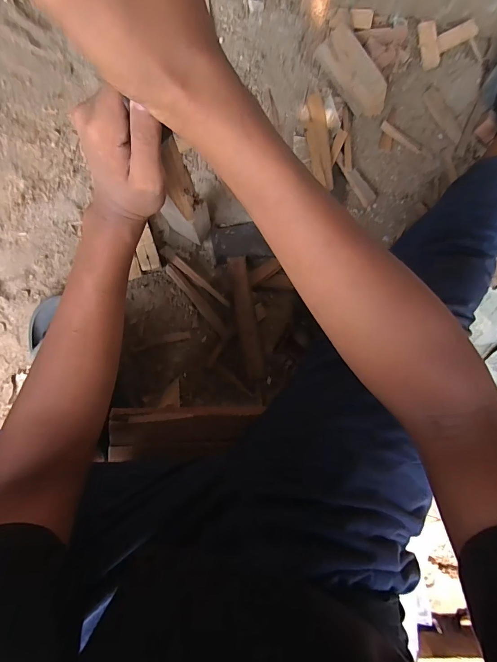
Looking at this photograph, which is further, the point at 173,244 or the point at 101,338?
the point at 173,244

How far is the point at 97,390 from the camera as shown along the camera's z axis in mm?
288

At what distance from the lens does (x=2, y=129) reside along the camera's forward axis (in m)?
0.517

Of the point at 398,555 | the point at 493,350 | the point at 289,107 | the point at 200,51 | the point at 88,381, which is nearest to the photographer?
the point at 200,51

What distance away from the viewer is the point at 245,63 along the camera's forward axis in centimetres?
56.2

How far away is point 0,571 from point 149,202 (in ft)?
0.874

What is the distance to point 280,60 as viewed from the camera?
0.565 meters

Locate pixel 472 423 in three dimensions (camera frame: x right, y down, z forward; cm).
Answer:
(12.9, 5.4, 19.4)

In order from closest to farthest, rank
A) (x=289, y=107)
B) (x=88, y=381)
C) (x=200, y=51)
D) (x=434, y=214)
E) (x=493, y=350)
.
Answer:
1. (x=200, y=51)
2. (x=88, y=381)
3. (x=434, y=214)
4. (x=289, y=107)
5. (x=493, y=350)

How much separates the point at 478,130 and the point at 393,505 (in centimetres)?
66.1

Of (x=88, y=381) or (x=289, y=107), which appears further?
(x=289, y=107)

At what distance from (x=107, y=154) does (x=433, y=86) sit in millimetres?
653

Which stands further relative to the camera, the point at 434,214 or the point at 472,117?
the point at 472,117

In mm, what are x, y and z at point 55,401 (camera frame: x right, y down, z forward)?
(-151, 55, 264)

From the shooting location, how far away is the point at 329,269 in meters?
0.185

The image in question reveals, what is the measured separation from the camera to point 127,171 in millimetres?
240

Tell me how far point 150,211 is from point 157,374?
35.3 cm

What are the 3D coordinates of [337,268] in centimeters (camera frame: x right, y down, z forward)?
(4.8, -3.4, 18.3)

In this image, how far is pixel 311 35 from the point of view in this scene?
55.7cm

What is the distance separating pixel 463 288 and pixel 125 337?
0.510 meters

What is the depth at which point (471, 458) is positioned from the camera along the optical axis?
0.635 feet

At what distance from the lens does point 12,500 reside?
0.792 feet

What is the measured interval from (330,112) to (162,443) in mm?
590
